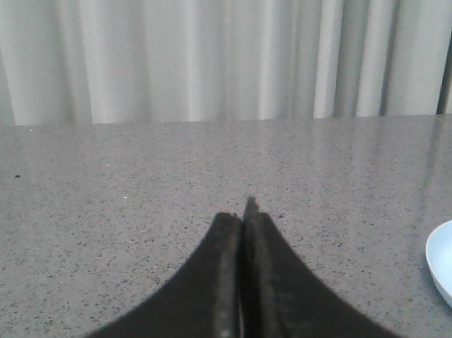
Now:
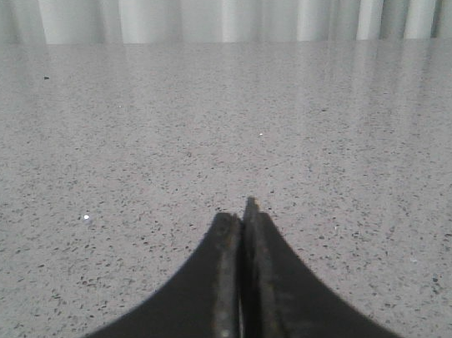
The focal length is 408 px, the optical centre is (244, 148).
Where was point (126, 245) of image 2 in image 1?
out of view
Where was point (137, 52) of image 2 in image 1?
[106, 137]
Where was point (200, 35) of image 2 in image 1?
[168, 115]
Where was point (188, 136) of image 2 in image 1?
[156, 257]
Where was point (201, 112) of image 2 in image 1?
[168, 223]
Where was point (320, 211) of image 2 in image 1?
out of view
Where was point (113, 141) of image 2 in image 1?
[85, 266]
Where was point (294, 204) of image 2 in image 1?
out of view
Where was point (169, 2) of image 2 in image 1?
[138, 86]
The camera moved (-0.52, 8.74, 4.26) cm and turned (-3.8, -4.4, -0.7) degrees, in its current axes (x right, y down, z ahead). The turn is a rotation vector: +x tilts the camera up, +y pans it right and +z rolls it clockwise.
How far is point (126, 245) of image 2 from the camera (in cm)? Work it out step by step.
Same point in image 1: out of view, so can't triangulate
Depth by eye ≈ 23.1 cm
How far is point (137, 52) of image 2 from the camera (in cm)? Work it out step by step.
Same point in image 1: (106, 137)
Lens distortion: small
With the camera's turn undone = (106, 137) rotated by (3.8, 4.4, 0.7) degrees = (140, 109)
Shift in y = 109 − 52 = 57 px
Pixels from centre = 109 − 148 = -39 px
Depth = (focal length × move down − pixels from centre × move ahead) ÷ shift = (408 × 8.74 − (-39) × 4.26) ÷ 57 = (3565.92 − (-166.14)) ÷ 57 = 3732.06 ÷ 57 = 65.5 cm
